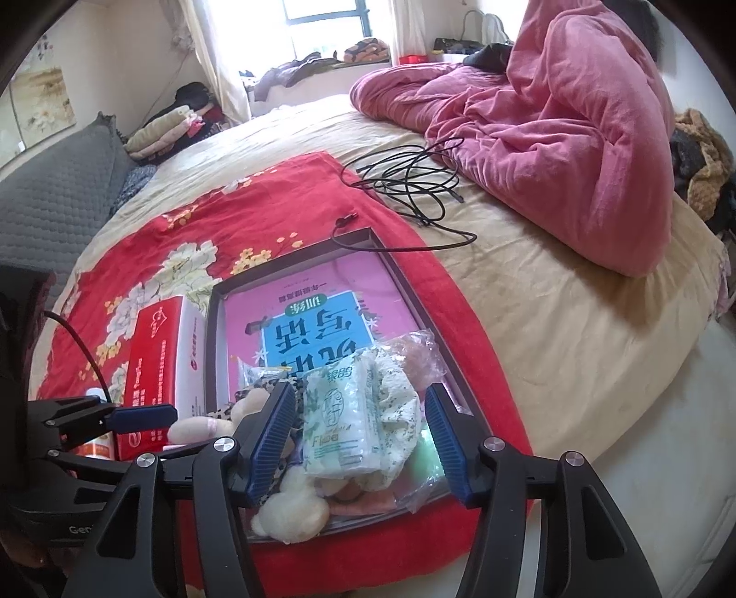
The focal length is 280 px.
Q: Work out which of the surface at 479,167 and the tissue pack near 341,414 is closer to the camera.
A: The tissue pack near 341,414, by the look of it.
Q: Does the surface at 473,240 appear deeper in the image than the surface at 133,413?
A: yes
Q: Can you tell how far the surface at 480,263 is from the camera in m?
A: The surface at 480,263 sits about 0.333 m away.
